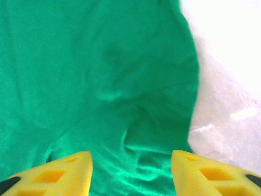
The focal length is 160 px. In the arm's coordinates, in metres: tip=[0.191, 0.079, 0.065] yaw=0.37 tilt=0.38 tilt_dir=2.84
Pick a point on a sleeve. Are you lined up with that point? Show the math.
Sleeve: pixel (163, 118)
Where the gripper would land: (147, 127)
Error right in the picture: about 0.013 m
Error up in the picture: about 0.009 m
Picture right, in the arm's axes = (cos(yaw), sin(yaw)) = (cos(0.37), sin(0.37)) = (0.932, 0.362)
Picture up, in the arm's axes = (-sin(yaw), cos(yaw)) = (-0.362, 0.932)
Move = error right * picture right + error up * picture up = 0.013 * (0.932, 0.362) + 0.009 * (-0.362, 0.932) = (0.009, 0.013) m
Target = tip + move = (0.191, 0.079) + (0.009, 0.013) = (0.200, 0.092) m
Length of the move = sqrt(0.009^2 + 0.013^2) = 0.016 m
Lined up (within 0.02 m)? 0.016 < 0.02, so yes
